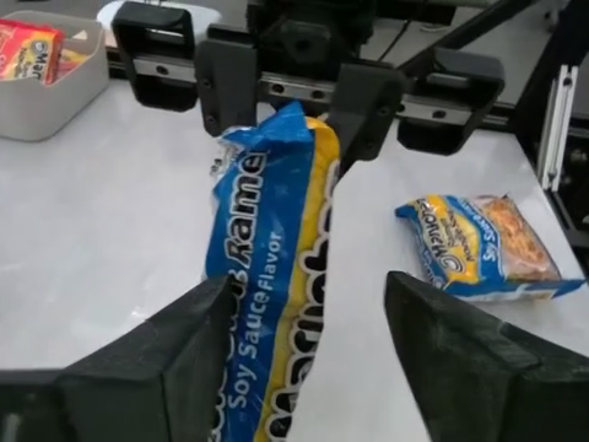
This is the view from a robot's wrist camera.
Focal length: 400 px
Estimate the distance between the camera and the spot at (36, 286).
31.7 centimetres
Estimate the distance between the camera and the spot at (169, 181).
43.1 centimetres
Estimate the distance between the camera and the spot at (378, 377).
29.2 centimetres
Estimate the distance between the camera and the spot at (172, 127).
50.8 centimetres
